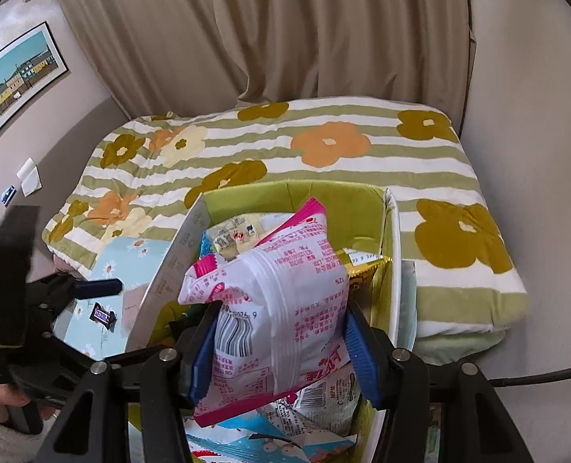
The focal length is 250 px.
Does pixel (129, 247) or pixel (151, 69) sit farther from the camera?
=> Probably pixel (151, 69).
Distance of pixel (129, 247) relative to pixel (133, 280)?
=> They're about 110 mm apart.
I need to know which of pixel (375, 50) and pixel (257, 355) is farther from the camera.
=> I'd go with pixel (375, 50).
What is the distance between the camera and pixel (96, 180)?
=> Estimated at 1023 mm.
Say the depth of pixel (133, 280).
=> About 430 mm from the camera.
